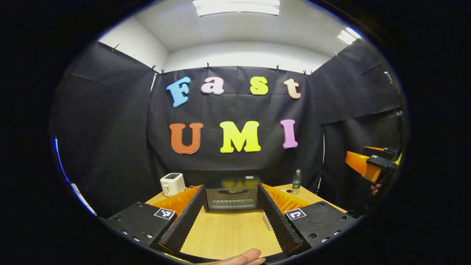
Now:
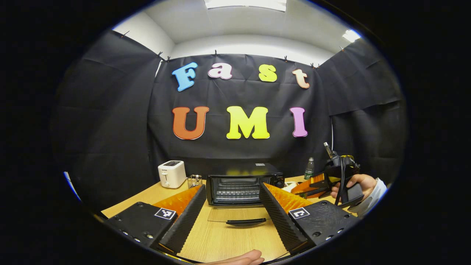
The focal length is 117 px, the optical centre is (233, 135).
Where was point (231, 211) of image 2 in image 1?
[225, 217]
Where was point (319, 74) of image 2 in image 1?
[312, 82]
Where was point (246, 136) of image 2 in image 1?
[239, 149]
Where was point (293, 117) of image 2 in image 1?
[283, 129]
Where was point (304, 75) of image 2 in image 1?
[296, 84]
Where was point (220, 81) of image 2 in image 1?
[212, 96]
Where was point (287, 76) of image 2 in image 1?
[279, 87]
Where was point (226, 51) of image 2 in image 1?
[218, 63]
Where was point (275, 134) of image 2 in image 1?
[266, 146]
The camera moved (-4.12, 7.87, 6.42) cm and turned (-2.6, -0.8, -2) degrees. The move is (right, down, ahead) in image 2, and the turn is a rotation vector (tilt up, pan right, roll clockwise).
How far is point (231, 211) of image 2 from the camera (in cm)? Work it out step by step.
In image 1: (225, 217)
Lens distortion: too large to triangulate
Depth by eye ≈ 39.1 cm
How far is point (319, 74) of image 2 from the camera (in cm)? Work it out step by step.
In image 1: (312, 82)
Lens distortion: too large to triangulate
Depth by eye ≈ 84.6 cm
